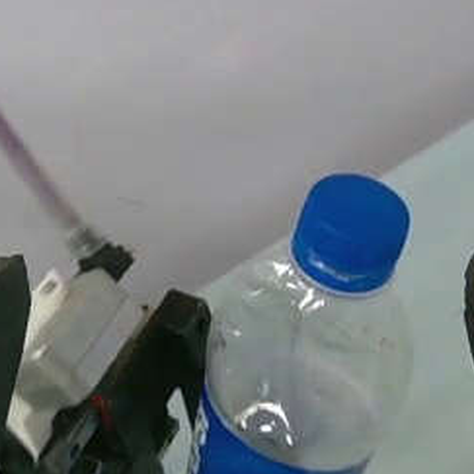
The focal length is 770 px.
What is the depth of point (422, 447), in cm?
60.8
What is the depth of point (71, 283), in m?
0.270
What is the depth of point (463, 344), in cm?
66.7
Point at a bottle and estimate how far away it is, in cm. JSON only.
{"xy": [309, 342], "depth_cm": 23.1}
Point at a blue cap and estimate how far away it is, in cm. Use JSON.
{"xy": [352, 229], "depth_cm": 20.5}
